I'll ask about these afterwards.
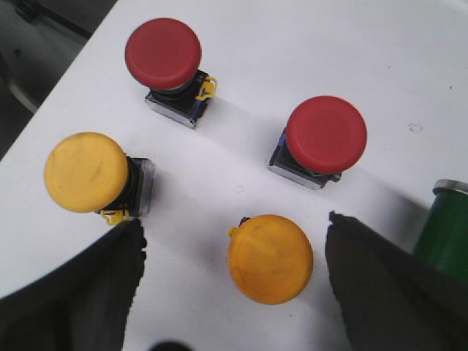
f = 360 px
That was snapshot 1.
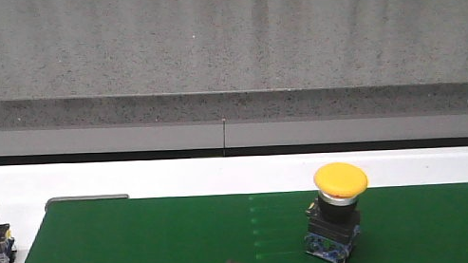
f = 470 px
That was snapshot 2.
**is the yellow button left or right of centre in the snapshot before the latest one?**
left

